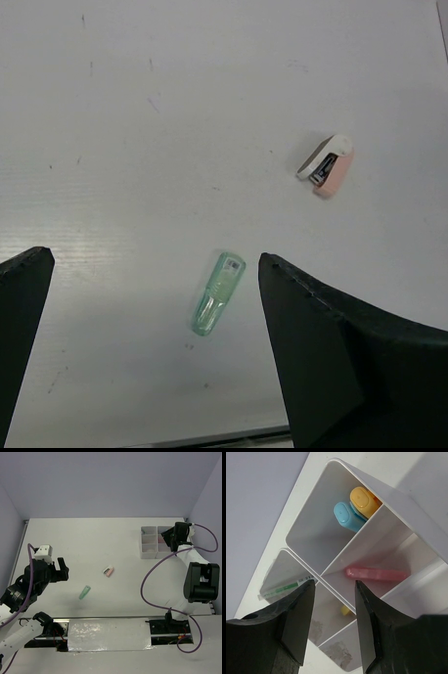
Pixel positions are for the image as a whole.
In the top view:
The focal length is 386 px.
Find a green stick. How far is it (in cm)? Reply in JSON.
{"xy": [218, 292], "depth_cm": 37.1}
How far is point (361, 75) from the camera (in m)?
0.46
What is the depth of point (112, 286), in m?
0.37
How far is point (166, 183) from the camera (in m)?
0.39
